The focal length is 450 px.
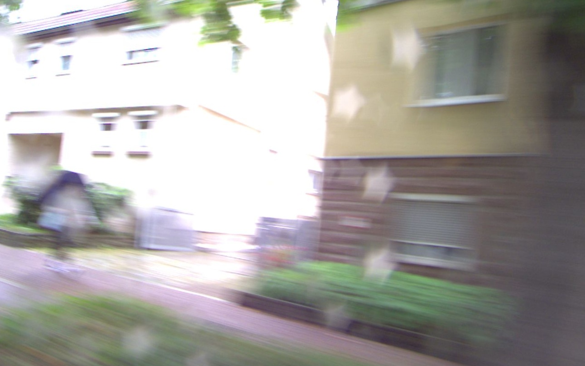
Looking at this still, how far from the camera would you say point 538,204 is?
218cm

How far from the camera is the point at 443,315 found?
18.4 ft

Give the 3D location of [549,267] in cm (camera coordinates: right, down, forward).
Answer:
(115, 37, 212)

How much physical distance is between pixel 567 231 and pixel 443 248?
20.0 ft

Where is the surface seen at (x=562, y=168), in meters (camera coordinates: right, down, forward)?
(1.22, -0.06, 2.17)

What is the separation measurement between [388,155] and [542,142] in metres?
6.26

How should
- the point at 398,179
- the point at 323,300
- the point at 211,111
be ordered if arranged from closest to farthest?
the point at 323,300, the point at 398,179, the point at 211,111

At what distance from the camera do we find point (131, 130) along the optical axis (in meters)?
13.7

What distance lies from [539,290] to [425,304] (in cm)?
401

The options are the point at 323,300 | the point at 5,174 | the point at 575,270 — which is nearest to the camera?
the point at 575,270

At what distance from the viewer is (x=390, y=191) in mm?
8349

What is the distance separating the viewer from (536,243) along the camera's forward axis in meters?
2.16

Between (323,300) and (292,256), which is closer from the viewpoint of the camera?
(323,300)

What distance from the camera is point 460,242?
7.76 meters

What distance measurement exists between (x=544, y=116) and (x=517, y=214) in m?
0.45

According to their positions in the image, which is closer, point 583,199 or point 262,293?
point 583,199

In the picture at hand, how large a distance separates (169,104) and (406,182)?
780 cm

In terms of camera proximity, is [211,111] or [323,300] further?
[211,111]

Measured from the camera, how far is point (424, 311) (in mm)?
5730

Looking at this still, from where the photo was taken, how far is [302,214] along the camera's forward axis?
62.0 ft

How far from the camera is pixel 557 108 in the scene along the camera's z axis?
2.16m

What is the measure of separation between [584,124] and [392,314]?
412cm

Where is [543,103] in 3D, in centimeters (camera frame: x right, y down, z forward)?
(114, -34, 221)
